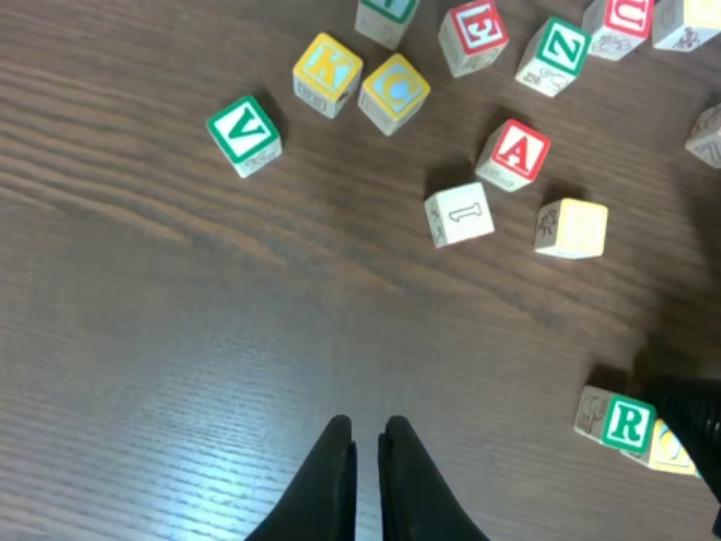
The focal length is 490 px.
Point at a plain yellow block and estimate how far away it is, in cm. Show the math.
Location: (571, 226)
Edges: (536, 224), (606, 233)
Span in pixels = sqrt((606 - 536)**2 + (233 - 224)**2) = 71 px
True span ~ 4.1 cm
Distance = focal length * true span / span in pixels = 490 * 4.1 / 71 = 28.3 cm
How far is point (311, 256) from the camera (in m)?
0.300
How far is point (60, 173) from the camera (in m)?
0.286
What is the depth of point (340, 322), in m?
0.300
